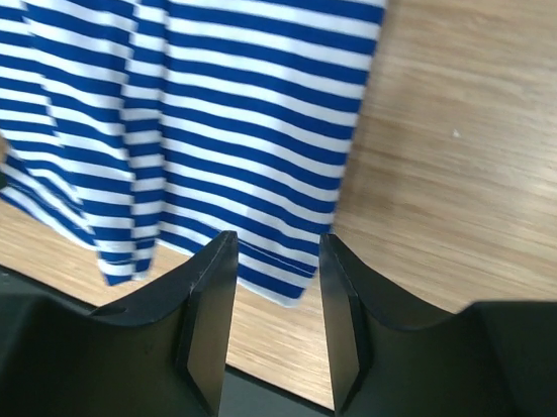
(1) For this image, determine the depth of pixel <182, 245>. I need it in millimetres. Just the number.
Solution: 183
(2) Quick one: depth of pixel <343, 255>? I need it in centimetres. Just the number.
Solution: 11.7
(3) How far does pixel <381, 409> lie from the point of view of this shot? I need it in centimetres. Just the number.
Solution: 6.7
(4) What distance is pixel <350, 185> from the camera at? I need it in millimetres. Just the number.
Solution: 153
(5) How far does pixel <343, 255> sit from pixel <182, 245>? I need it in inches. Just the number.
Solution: 3.6
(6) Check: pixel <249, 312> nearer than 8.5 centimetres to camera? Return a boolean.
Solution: False
